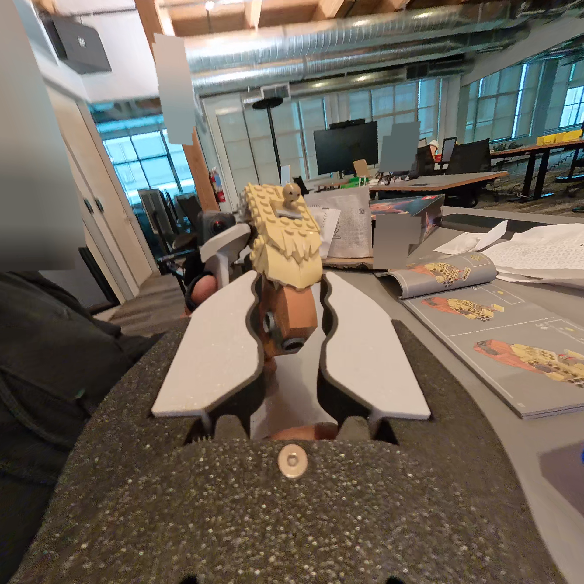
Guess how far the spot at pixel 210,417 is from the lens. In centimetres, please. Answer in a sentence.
The range from the camera to the spot at pixel 210,417 is 6.3 cm.

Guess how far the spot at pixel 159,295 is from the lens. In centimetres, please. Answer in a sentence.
The range from the camera to the spot at pixel 159,295 is 305.2 cm.

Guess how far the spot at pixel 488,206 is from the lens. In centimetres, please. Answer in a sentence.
The range from the camera to the spot at pixel 488,206 is 389.5 cm.

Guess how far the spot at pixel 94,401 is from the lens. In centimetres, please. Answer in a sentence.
The range from the camera to the spot at pixel 94,401 is 19.0 cm.

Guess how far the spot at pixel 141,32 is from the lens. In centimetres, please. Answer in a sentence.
The range from the camera to the spot at pixel 141,32 is 310.5 cm.

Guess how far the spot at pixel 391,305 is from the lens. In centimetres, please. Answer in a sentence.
The range from the camera to the spot at pixel 391,305 is 34.5 cm.

